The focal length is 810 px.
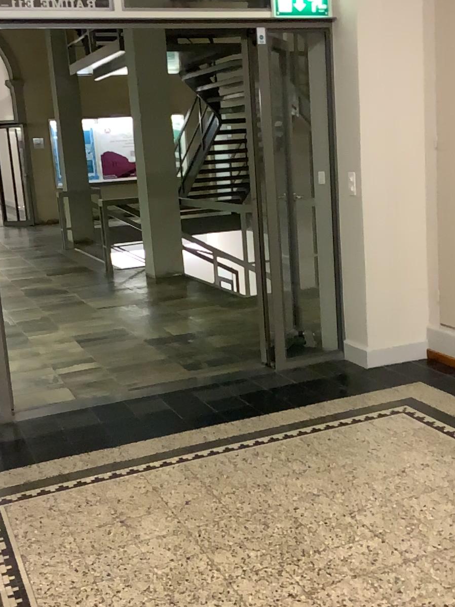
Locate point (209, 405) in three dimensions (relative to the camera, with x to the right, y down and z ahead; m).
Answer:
(-0.10, 0.56, 4.49)

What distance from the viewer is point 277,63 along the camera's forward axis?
191 inches

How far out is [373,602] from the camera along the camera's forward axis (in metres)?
2.53

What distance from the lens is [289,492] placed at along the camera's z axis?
3.37 meters

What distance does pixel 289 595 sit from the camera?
260 cm

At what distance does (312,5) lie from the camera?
4.76 meters

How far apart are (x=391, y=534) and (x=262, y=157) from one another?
2629mm

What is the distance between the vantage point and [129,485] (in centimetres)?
356

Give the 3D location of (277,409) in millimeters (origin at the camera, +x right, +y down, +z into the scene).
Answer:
(271, 565, 4331)

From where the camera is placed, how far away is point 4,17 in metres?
4.13

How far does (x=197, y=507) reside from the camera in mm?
3293

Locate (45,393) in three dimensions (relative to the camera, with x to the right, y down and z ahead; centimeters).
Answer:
(-107, 53, 478)

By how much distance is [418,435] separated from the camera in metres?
3.88
